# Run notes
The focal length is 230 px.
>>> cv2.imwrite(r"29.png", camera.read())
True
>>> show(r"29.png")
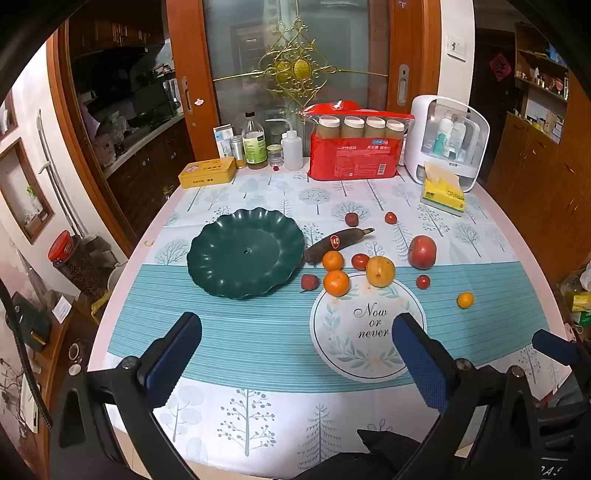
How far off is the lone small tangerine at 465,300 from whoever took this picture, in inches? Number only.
12.9
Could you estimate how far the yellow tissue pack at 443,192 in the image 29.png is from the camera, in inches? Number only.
20.2
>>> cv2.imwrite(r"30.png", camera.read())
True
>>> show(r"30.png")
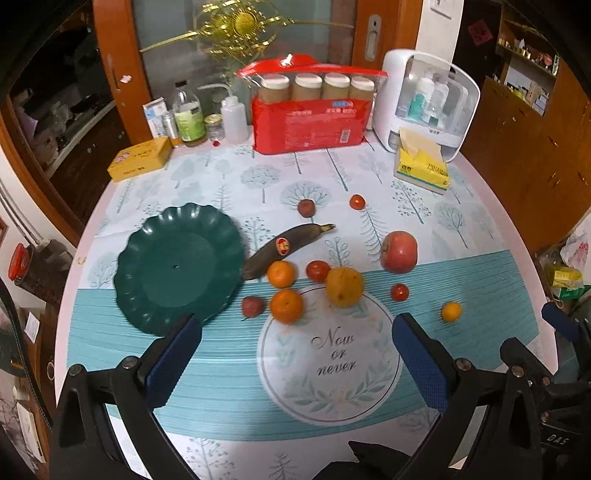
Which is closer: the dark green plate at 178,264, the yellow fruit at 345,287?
yellow fruit
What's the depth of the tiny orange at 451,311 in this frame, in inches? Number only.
11.1
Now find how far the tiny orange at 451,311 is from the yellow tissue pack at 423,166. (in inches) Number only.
12.6
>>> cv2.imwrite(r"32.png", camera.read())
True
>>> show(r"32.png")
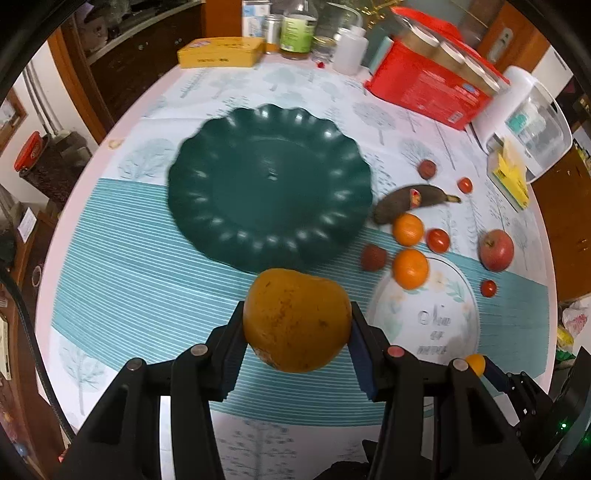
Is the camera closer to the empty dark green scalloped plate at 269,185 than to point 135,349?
No.
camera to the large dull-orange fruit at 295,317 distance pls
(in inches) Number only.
3.4
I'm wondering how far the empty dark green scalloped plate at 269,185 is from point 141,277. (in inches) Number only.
7.1
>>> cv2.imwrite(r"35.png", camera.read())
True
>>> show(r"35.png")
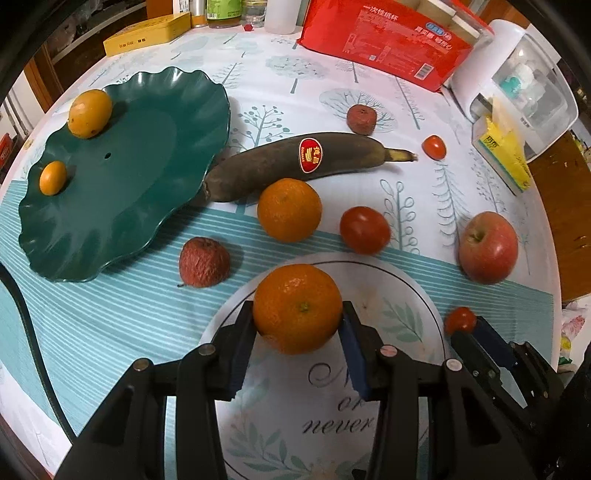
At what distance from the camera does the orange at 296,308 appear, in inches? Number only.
3.8
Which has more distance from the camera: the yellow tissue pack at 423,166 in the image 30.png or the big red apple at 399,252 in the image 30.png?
yellow tissue pack
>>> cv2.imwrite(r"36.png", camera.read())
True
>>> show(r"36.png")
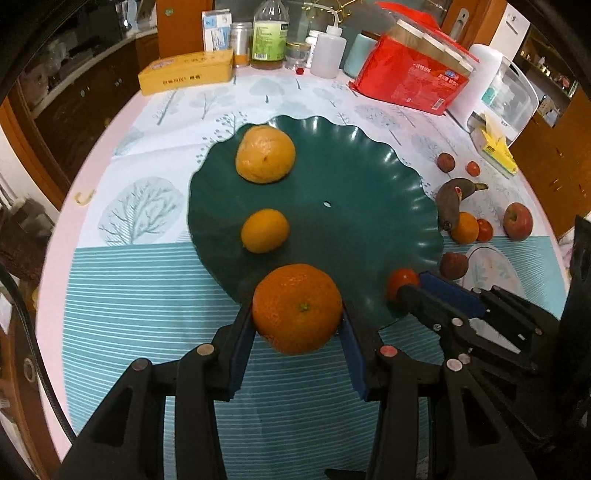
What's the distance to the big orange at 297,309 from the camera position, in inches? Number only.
3.8
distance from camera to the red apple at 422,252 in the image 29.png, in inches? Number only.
14.9
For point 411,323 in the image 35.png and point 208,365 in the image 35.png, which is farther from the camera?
point 411,323 in the image 35.png
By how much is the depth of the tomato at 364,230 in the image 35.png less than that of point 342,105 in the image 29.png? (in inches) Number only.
14.3
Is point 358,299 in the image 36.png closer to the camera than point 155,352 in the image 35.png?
No.
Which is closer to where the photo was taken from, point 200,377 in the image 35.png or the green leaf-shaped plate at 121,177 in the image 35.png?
point 200,377 in the image 35.png
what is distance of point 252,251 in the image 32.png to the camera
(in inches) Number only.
8.6
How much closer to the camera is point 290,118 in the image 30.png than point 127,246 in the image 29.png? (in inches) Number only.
28.4
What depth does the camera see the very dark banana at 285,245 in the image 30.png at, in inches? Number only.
13.2
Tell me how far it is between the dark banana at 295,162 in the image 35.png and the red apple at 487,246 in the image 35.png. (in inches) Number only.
6.5
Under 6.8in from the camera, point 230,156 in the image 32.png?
No.
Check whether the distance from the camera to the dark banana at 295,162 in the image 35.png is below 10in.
Yes.
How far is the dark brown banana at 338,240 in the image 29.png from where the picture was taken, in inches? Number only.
17.3
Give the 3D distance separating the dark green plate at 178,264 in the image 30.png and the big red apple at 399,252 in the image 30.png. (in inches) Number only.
13.6
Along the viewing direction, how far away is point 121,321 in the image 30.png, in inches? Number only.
11.2
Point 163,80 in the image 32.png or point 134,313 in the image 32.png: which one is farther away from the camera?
point 163,80 in the image 32.png
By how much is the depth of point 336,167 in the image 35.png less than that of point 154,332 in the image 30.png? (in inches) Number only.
3.9
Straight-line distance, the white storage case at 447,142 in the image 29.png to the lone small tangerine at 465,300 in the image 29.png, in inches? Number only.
19.8
